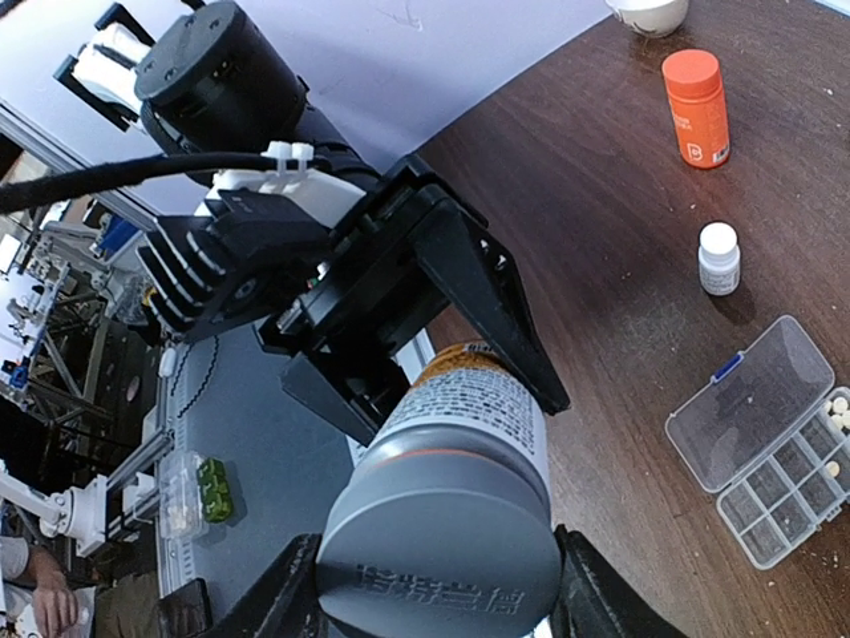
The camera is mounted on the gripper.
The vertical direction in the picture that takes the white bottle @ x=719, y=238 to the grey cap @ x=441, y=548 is down.
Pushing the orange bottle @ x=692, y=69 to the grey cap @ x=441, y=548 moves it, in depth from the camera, closer
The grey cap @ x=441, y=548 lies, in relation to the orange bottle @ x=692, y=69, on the left side of it in the image.
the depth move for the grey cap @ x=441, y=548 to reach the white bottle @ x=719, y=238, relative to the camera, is farther
